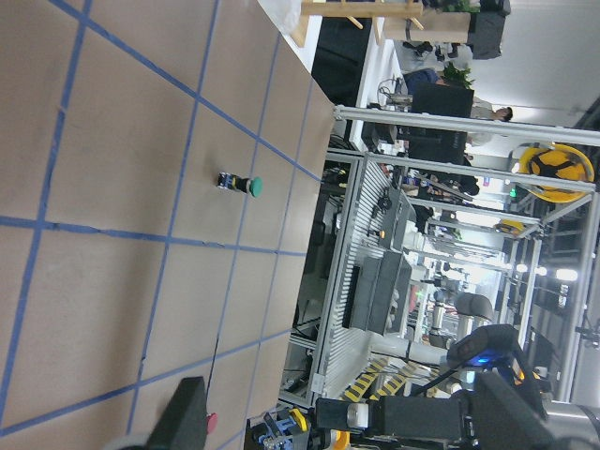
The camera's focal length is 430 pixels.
Question: Out of the surface at 171,299 and the surface at 222,430, which is closer in?
Answer: The surface at 171,299.

Question: distance from camera to the surface at 354,263? Roughly is fine. Write numbers in words.
Answer: Two hundred twelve centimetres.

Question: Estimate the camera's range to the surface at 185,292. Roughly is fine. Write numbers in words.
Answer: Eighty centimetres.

Question: What's the depth to the surface at 113,388? Roughly is fine. Write numbers in words.
Answer: Sixty-six centimetres.

